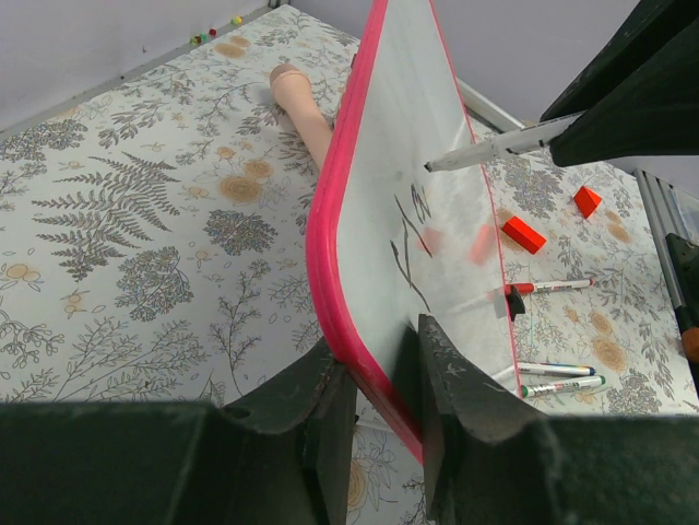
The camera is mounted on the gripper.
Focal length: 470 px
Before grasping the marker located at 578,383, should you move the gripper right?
yes

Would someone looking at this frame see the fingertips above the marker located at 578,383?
Yes.

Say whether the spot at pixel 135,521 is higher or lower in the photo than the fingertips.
Lower.

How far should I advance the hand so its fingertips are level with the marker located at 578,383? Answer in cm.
Roughly 11 cm.

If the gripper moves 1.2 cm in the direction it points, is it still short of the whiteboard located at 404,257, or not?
yes

